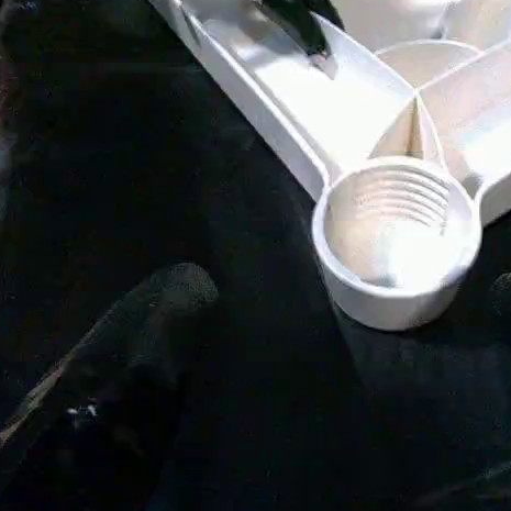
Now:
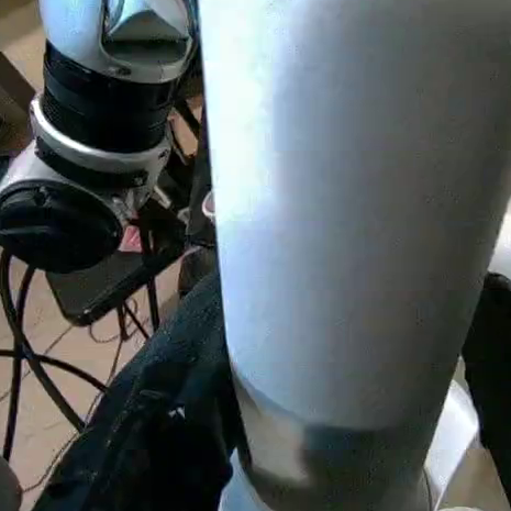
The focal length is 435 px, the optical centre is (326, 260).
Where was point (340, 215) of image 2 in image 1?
out of view
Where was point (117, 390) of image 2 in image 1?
on the gripper
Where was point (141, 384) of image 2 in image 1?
on the gripper
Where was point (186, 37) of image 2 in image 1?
out of view
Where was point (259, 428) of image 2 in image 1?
out of view
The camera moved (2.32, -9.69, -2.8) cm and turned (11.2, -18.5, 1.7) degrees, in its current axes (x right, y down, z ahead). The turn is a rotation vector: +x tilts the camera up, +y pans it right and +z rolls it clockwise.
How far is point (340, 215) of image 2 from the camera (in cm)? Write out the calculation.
In image 1: out of view, so can't triangulate
Estimated depth ≈ 5.0 cm
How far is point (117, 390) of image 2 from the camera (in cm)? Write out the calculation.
In image 1: it moves with the camera, so can't triangulate
Estimated depth ≈ 6.5 cm
